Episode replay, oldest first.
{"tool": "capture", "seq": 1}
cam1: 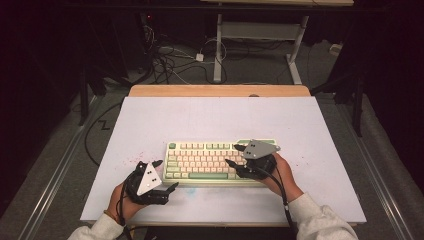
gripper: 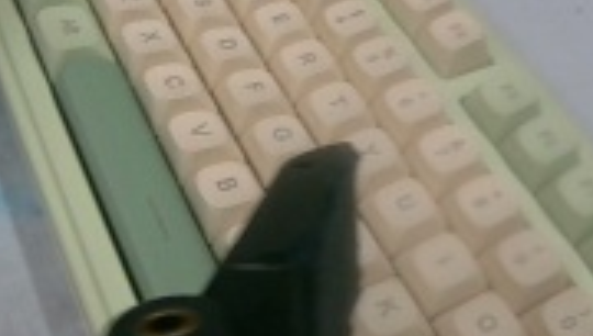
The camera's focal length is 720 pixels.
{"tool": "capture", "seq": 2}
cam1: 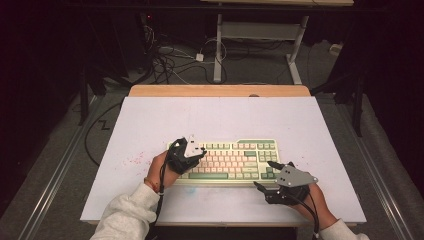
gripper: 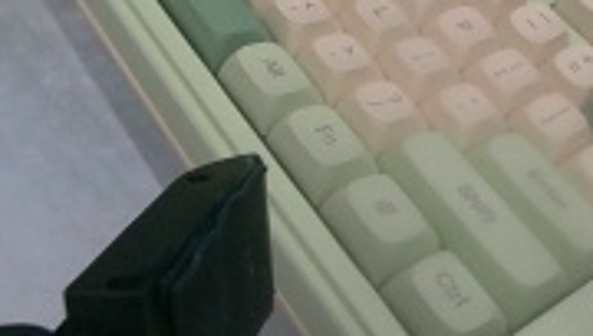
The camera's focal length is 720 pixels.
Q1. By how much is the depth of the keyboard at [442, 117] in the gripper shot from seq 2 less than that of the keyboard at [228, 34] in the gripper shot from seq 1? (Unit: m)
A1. 0.044

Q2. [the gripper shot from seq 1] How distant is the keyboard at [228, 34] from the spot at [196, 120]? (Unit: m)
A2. 0.035

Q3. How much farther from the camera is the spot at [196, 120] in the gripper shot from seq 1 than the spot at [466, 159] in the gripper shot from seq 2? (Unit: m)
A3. 0.026

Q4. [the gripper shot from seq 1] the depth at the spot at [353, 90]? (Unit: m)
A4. 0.205

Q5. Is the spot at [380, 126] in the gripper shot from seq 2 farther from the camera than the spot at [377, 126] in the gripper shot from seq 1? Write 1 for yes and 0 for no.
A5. 0

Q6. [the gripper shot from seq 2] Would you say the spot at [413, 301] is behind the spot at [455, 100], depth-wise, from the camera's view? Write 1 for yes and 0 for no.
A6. 0

